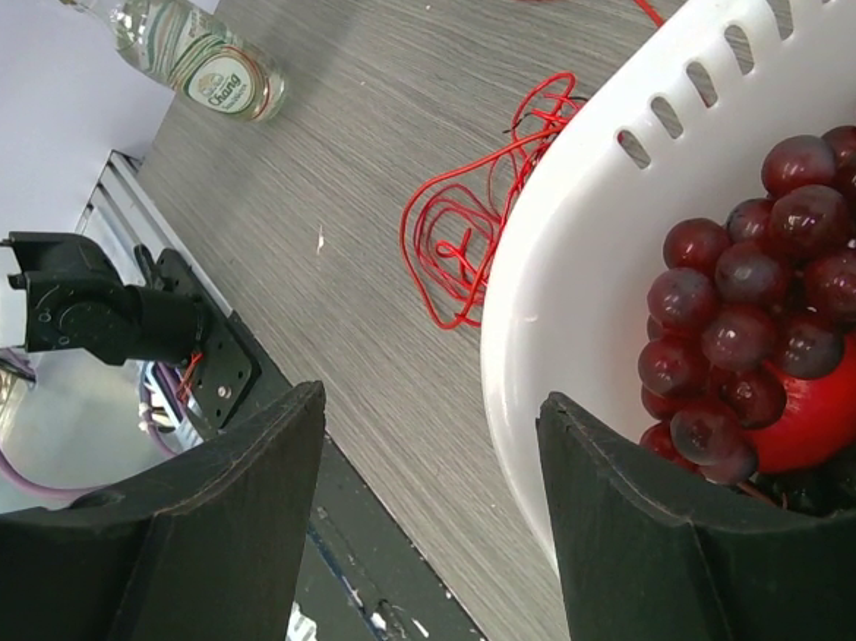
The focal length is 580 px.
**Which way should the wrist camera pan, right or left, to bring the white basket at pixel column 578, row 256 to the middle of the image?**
right

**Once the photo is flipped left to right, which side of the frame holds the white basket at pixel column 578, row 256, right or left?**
left

